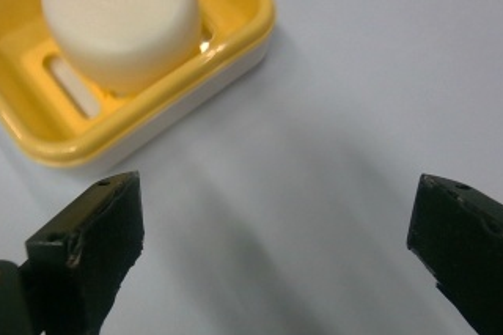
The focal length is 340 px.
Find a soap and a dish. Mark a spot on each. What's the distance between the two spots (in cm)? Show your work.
Soap: pixel (121, 27), depth ≈ 13.4 cm
Dish: pixel (3, 74), depth ≈ 15.2 cm
Gap in the image plane ≈ 6.1 cm
Depth gap = 15.2 − 13.4 = 1.8 cm
Straight-line distance = √(gap in the image plane² + depth gap²) = √(6.1² + 1.8²) = 6.4 cm
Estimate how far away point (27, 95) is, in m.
0.157
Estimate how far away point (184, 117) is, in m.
0.178
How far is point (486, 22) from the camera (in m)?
0.211
